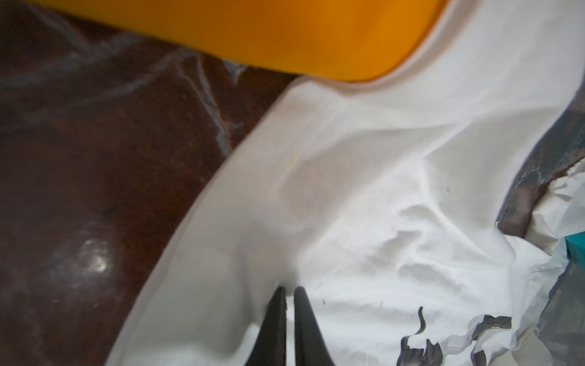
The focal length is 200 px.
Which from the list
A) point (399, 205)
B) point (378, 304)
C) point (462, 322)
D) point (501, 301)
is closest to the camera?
point (399, 205)

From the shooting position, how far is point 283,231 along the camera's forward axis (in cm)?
8.7

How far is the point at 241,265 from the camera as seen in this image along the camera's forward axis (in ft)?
0.28

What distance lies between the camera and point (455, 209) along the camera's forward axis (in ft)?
0.42

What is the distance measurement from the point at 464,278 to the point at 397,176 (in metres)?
0.15

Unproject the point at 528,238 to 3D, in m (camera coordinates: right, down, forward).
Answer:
(0.267, 0.060, 0.230)

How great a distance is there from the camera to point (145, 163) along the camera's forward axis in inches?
2.36

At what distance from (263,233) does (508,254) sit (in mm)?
240

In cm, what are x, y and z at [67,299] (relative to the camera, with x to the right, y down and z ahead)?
(-6.7, 3.3, 6.1)

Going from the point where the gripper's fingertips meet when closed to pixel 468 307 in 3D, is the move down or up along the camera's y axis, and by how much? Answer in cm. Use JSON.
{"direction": "down", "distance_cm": 6.2}

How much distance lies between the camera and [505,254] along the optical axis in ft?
0.61

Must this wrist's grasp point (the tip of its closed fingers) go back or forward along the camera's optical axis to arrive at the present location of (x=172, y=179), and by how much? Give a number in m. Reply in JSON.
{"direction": "back", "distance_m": 0.030}

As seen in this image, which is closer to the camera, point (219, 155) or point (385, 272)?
point (219, 155)

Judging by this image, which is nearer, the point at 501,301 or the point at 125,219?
the point at 125,219

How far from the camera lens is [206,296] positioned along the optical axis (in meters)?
0.08

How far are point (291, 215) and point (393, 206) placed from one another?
56 mm

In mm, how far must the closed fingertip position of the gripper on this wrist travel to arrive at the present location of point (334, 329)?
46

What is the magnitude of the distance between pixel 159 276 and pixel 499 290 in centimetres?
31.6

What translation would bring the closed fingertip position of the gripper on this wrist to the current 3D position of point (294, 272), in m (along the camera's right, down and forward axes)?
(0.002, -0.012, 0.001)

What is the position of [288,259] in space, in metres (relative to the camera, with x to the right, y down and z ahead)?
(-0.001, 0.032, 0.092)

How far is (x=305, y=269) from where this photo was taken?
97mm

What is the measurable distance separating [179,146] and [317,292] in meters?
0.09

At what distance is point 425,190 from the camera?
10.9cm

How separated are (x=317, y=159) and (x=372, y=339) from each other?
0.13 m

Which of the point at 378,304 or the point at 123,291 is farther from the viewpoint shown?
the point at 378,304

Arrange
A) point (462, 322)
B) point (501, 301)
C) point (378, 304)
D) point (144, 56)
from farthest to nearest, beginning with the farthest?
point (501, 301)
point (462, 322)
point (378, 304)
point (144, 56)

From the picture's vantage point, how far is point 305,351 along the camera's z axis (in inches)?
2.39
